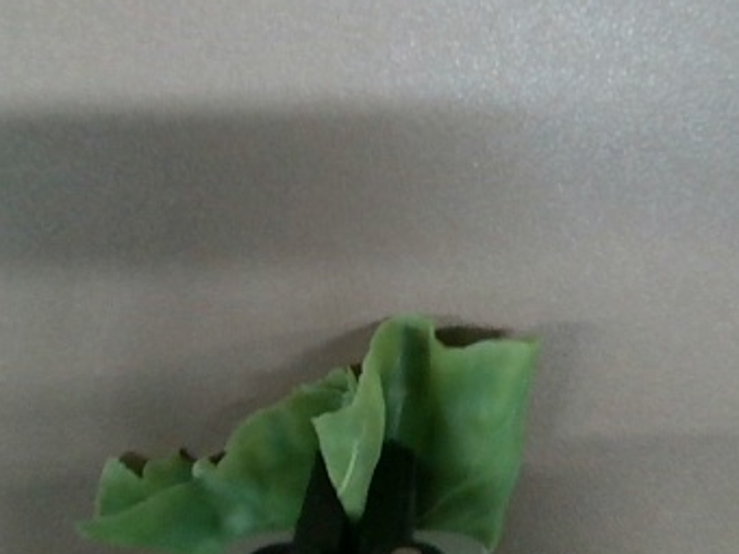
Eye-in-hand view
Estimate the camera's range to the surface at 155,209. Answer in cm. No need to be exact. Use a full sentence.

Measured from the camera, the surface at 155,209 is 16 cm away.

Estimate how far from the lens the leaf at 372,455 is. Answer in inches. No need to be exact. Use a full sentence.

The leaf at 372,455 appears at a camera distance of 6 in.

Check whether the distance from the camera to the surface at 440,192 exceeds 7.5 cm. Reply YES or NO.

YES.

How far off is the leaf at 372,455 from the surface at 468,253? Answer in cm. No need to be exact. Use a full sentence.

The direct distance between the surface at 468,253 and the leaf at 372,455 works out to 4 cm.

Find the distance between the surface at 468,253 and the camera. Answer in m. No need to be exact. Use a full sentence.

The z-distance from the camera to the surface at 468,253 is 0.16 m.

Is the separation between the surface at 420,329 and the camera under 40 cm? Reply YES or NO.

YES.

